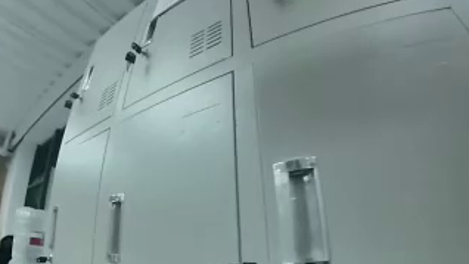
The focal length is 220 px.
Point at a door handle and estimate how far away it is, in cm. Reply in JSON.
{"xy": [301, 214], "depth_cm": 19.8}
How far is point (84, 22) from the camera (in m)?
1.58
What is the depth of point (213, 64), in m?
0.32
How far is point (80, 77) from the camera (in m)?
1.88
